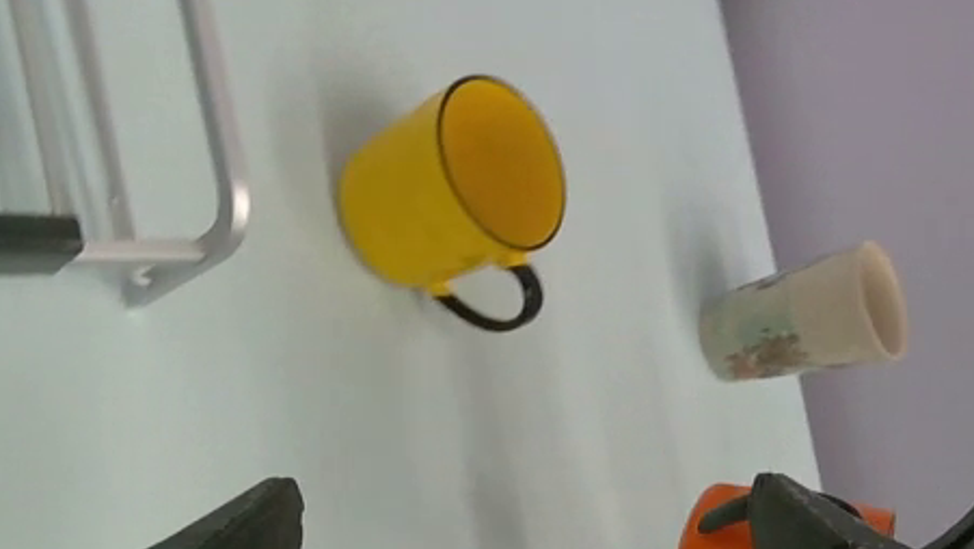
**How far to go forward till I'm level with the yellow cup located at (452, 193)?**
The yellow cup located at (452, 193): 9.0 inches.

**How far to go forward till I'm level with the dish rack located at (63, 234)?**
The dish rack located at (63, 234): 4.5 inches.

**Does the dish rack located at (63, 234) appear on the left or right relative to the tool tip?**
Left, as far as I can tell.

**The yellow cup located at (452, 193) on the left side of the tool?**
Yes.

